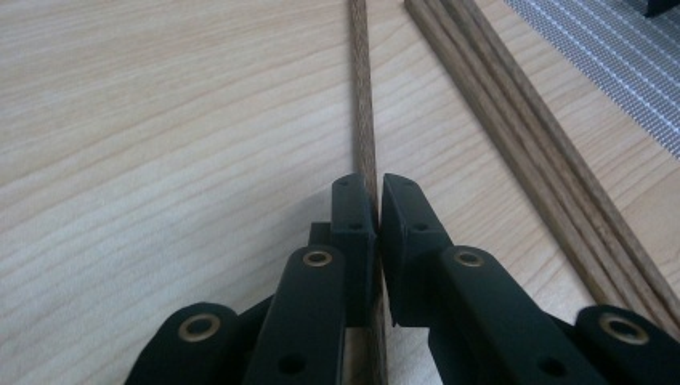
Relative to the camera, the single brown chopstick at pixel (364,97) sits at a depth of five inches.
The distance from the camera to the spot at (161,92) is five inches.
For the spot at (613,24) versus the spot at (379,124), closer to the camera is the spot at (379,124).
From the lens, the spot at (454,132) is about five inches away.
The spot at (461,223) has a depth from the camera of five inches.
